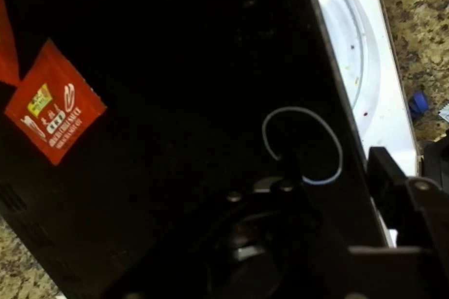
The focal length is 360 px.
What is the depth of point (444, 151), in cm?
38.3
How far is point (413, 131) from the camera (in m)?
0.411
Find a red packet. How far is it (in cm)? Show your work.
Position in the image: (54, 107)
Edges: (26, 75), (81, 133)
Span in pixels = sqrt((81 - 26)**2 + (133 - 75)**2) = 80 px
Actual span ~ 4.5 cm
Depth = focal length * actual span / span in pixels = 360 * 4.5 / 80 = 20.2 cm
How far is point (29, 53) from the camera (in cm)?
19.6
